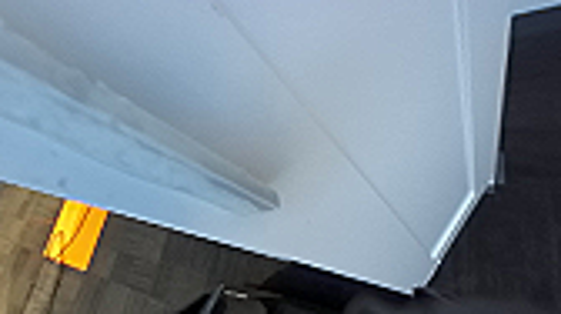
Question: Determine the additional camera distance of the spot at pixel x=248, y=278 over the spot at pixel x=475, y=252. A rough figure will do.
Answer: It's 0.4 m farther away.

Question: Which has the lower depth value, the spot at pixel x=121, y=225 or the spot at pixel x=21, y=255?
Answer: The nearer one is the spot at pixel x=121, y=225.

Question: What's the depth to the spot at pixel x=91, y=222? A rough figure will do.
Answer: The depth is 1.9 m.

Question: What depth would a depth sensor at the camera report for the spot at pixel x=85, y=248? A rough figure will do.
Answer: Depth: 1.8 m.

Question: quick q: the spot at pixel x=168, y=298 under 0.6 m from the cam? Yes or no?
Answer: No

